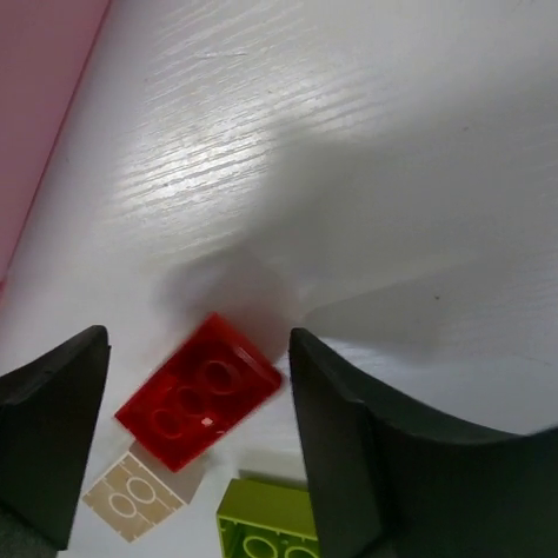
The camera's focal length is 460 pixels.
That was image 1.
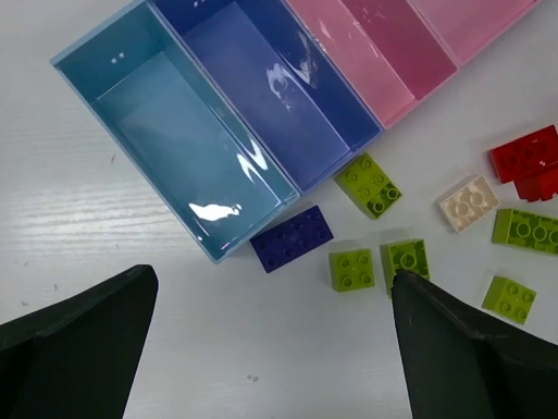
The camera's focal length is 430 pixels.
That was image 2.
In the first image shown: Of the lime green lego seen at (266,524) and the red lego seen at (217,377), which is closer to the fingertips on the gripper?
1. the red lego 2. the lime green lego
1
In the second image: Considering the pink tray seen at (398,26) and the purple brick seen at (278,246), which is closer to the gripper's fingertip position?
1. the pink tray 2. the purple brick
2
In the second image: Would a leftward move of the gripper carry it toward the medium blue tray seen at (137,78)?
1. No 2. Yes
2
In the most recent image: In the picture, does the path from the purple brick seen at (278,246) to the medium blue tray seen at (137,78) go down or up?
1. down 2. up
2
